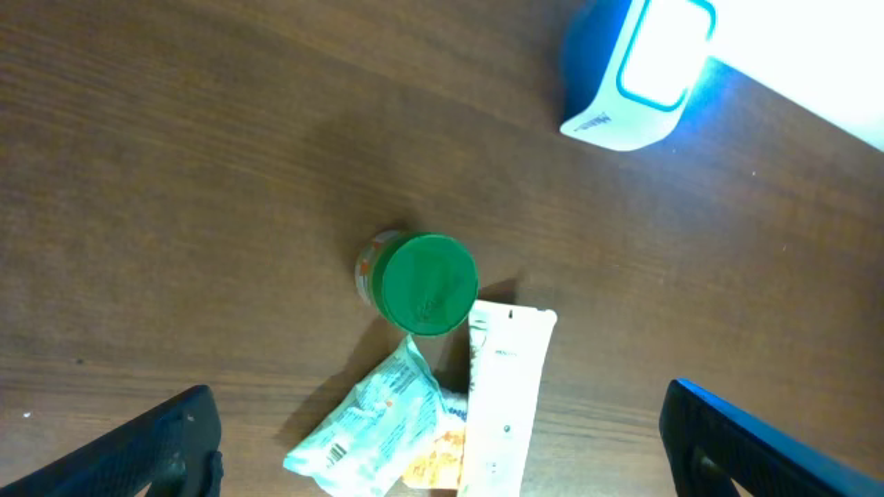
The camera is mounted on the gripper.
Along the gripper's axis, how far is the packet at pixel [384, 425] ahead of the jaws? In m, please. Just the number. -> 0.169
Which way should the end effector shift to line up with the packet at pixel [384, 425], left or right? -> left
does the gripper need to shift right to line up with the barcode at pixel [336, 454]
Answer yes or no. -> No.
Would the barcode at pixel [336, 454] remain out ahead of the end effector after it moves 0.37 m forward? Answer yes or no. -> No.
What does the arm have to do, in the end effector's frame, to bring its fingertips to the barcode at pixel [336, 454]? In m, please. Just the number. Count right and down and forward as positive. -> [-0.078, 0.208, 0.157]
